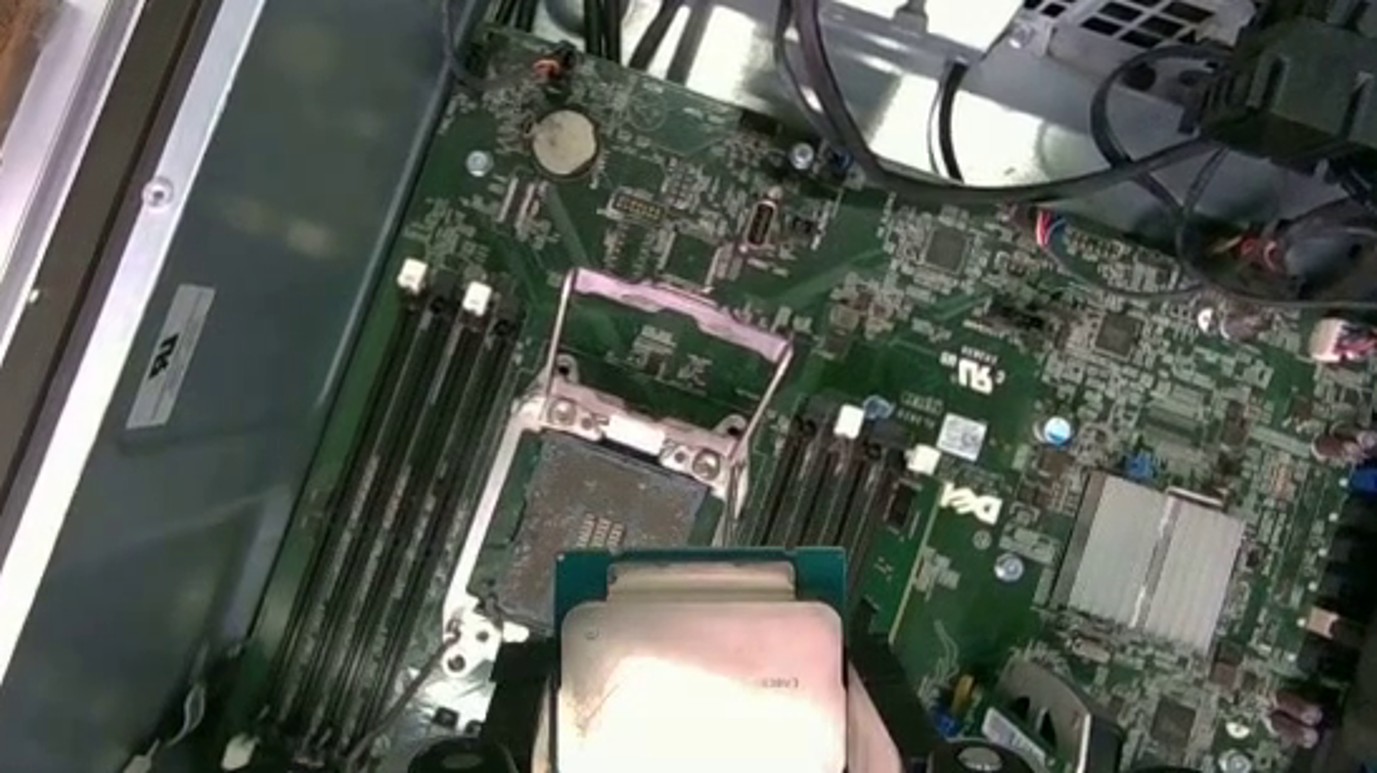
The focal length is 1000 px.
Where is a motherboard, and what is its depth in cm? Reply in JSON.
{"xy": [655, 326], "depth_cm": 30.9}
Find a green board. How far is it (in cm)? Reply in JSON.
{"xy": [935, 318], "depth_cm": 30.9}
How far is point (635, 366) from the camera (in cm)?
30.8
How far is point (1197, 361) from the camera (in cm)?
30.7
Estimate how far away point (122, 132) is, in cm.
16.1
